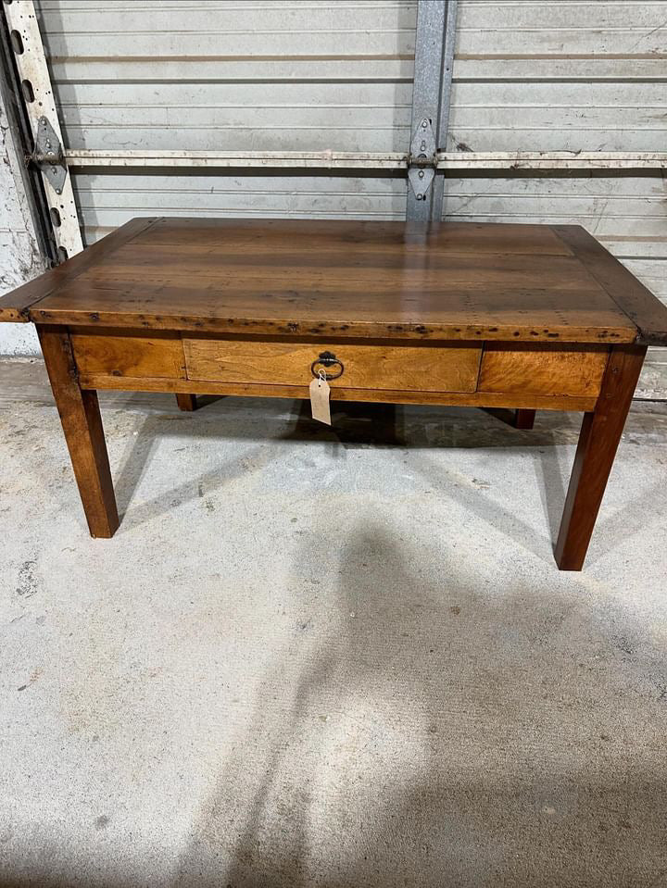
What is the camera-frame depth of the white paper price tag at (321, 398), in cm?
146.7
